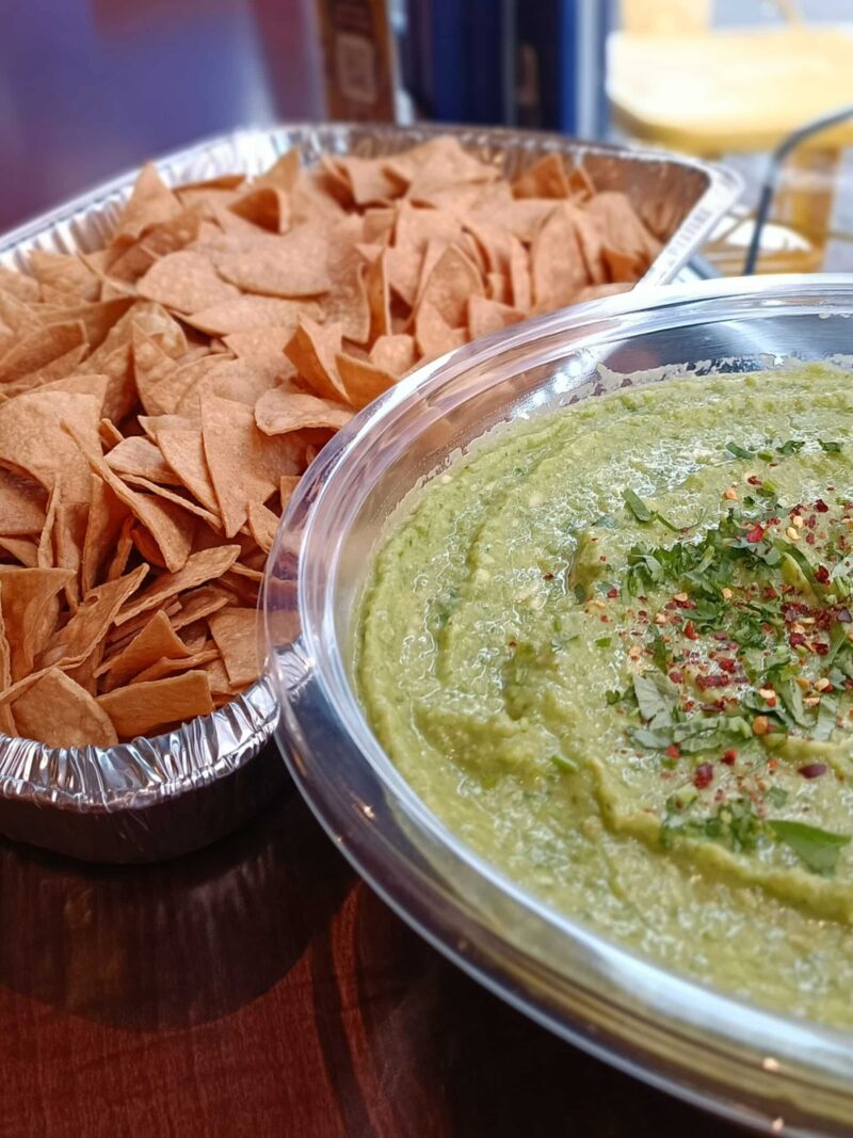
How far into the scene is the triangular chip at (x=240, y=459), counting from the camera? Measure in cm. 60.9 cm
